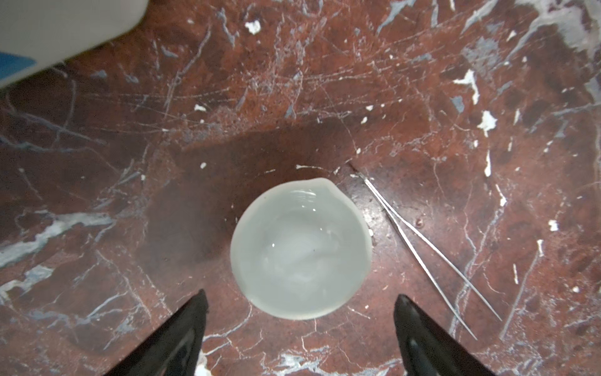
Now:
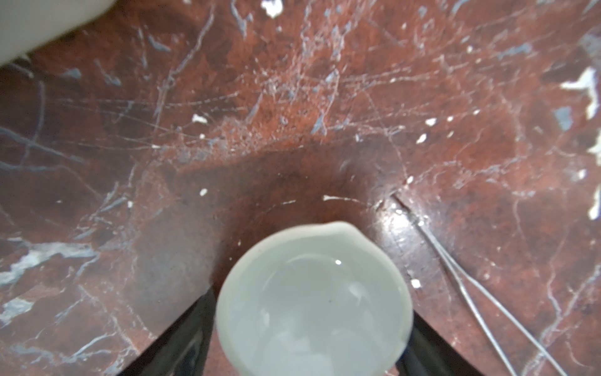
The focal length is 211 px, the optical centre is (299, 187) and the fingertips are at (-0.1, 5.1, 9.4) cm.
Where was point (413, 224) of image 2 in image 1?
[364, 185]
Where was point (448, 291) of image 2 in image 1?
[394, 238]
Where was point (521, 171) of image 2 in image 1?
[435, 142]
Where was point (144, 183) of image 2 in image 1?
[155, 159]
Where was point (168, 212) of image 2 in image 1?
[174, 183]
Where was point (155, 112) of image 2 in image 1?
[165, 103]
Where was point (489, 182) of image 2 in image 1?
[414, 151]
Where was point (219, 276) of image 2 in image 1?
[216, 235]
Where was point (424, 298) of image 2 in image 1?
[377, 244]
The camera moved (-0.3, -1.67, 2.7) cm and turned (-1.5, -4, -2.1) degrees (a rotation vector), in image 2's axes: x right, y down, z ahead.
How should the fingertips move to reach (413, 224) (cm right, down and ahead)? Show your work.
Same point in image 1: (364, 185)
Lens distortion: small
Corrected for the turn = (364, 185) rotated by (1.5, 4, 2.1) degrees = (381, 182)
Disparity in y = 182 - 224 = -42 px
Pixels from centre = 182 - 187 = -5 px
Depth = (focal length * move down - pixels from centre * move ahead) / disparity = (211 * (-1.67) - (-5) * 2.7) / (-42) = (-352.37 - (-13.5)) / (-42) = -338.87 / (-42) = 8.1 cm
Right of the camera = (x - centre x) * depth / focal length = (413 - 299) * 8.1 / 211 = 4.4 cm
Down from the camera = (y - centre y) * depth / focal length = (224 - 187) * 8.1 / 211 = 1.4 cm
Offset = (right, down, depth) - fingertips = (4.4, 1.4, 8.1) - (-0.1, 5.1, 9.4) = (4.5, -3.7, -1.3) cm
Between the fingers? no
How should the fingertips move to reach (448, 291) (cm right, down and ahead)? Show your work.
Same point in image 1: (394, 238)
Lens distortion: small
Corrected for the turn = (394, 238) rotated by (1.5, 4, 2.1) degrees = (410, 238)
Disparity in y = 238 - 291 = -53 px
Pixels from centre = 238 - 187 = 51 px
Depth = (focal length * move down - pixels from centre * move ahead) / disparity = (211 * (-1.67) - 51 * 2.7) / (-53) = (-352.37 - 137.7) / (-53) = -490.07 / (-53) = 9.2 cm
Right of the camera: about 6.6 cm
Down from the camera: about 4.3 cm
Offset = (right, down, depth) - fingertips = (6.6, 4.3, 9.2) - (-0.1, 5.1, 9.4) = (6.7, -0.8, -0.2) cm
Between the fingers? no
